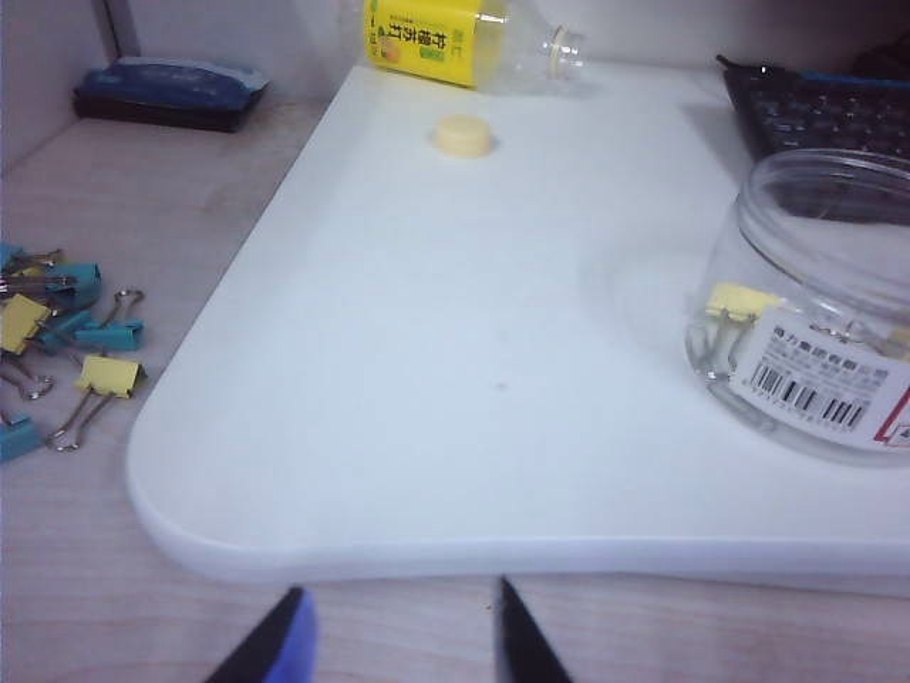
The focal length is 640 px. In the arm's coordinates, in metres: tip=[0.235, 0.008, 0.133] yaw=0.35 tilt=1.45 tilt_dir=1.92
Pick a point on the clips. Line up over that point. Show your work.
Clips: pixel (740, 302)
Going straight down, the gripper lands: below the picture
Offset right in the picture ≈ 0.098 m
Offset up in the picture ≈ 0.125 m
Picture right, in the arm's axes = (cos(yaw), sin(yaw)) = (cos(0.35), sin(0.35)) = (0.939, 0.343)
Picture up, in the arm's axes = (-sin(yaw), cos(yaw)) = (-0.343, 0.939)
Move = offset right · picture right + offset up · picture up = 0.098 · (0.939, 0.343) + 0.125 · (-0.343, 0.939) = (0.049, 0.151) m
New position = tip + move = (0.235, 0.008) + (0.049, 0.151) = (0.284, 0.159) m
Length of the move = √(0.049² + 0.151²) = 0.159 m
Lined up to begin with (within 0.02 m)? 0.159 ≥ 0.02, so no
